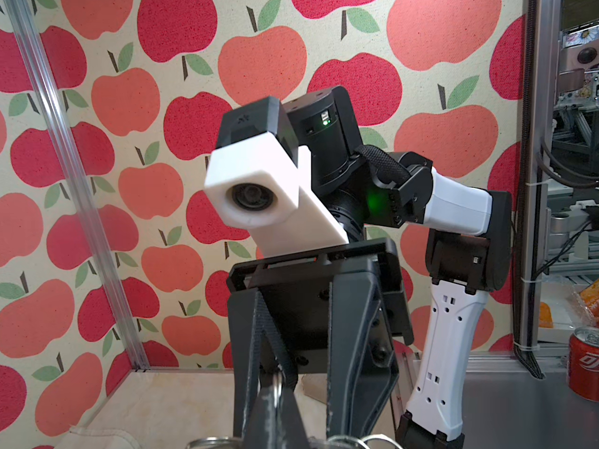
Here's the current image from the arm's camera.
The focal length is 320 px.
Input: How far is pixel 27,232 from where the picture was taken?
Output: Roughly 67.5 cm.
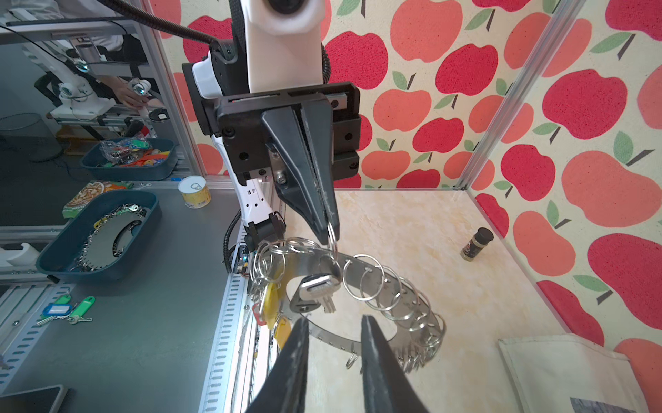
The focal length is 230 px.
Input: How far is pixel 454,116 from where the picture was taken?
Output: Roughly 77.7 cm.
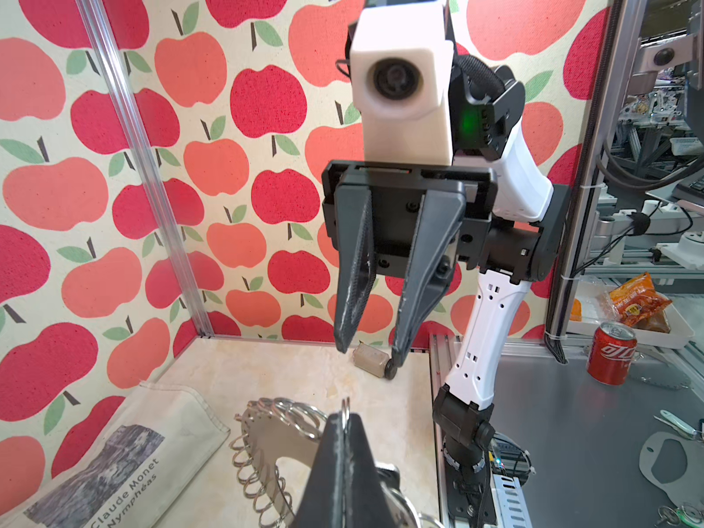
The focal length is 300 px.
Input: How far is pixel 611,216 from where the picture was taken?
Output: Roughly 62.6 cm.
